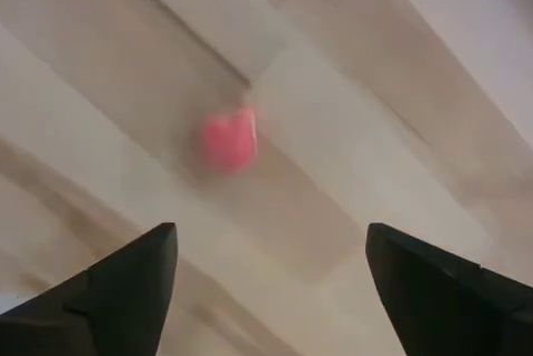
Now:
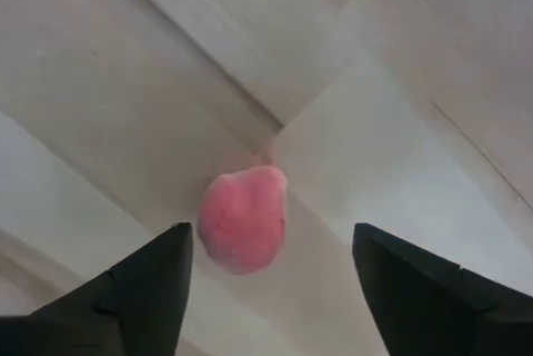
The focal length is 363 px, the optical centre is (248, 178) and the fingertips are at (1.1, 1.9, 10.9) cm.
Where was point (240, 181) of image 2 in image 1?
[224, 125]
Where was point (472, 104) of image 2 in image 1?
[374, 69]
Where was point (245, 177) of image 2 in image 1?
[228, 122]
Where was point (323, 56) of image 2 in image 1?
[271, 37]
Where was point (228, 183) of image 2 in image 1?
[215, 126]
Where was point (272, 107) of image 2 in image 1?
[241, 69]
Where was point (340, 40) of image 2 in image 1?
[280, 27]
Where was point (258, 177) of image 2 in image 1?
[236, 121]
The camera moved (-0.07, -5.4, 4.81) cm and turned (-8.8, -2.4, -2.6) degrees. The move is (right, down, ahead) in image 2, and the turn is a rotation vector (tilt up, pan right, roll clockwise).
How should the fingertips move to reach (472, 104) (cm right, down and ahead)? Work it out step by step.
In image 1: (374, 69)
Lens distortion: small
Corrected for the turn = (374, 69) rotated by (8.8, 2.4, 2.6) degrees = (406, 9)
Disparity in y = 9 - 104 = -95 px
Pixels from centre = 9 - 178 = -169 px
Depth = (focal length * move down - pixels from centre * move ahead) / disparity = (363 * (-5.4) - (-169) * 4.81) / (-95) = (-1960.2 - (-812.89)) / (-95) = -1147.31 / (-95) = 12.1 cm
Right of the camera = (x - centre x) * depth / focal length = (472 - 248) * 12.1 / 363 = 7.5 cm
Down from the camera = (y - centre y) * depth / focal length = (104 - 178) * 12.1 / 363 = -2.5 cm
From the fingertips = (right, down, depth) - fingertips = (7.5, -2.5, 12.1) - (1.1, 1.9, 10.9) = (6.4, -4.4, 1.2) cm
Is that point where the fingertips would close? no
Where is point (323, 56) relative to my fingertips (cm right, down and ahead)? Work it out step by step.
In image 1: (271, 37)
Lens distortion: small
Corrected for the turn = (271, 37) rotated by (8.8, 2.4, 2.6) degrees = (297, -31)
Disparity in y = -31 - 56 = -87 px
Pixels from centre = -31 - 178 = -209 px
Depth = (focal length * move down - pixels from centre * move ahead) / disparity = (363 * (-5.4) - (-209) * 4.81) / (-87) = (-1960.2 - (-1005.29)) / (-87) = -954.91 / (-87) = 11.0 cm
Right of the camera = (x - centre x) * depth / focal length = (323 - 248) * 11.0 / 363 = 2.3 cm
Down from the camera = (y - centre y) * depth / focal length = (56 - 178) * 11.0 / 363 = -3.7 cm
From the fingertips = (right, down, depth) - fingertips = (2.3, -3.7, 11.0) - (1.1, 1.9, 10.9) = (1.2, -5.6, 0.1) cm
Is that point where the fingertips would close? no
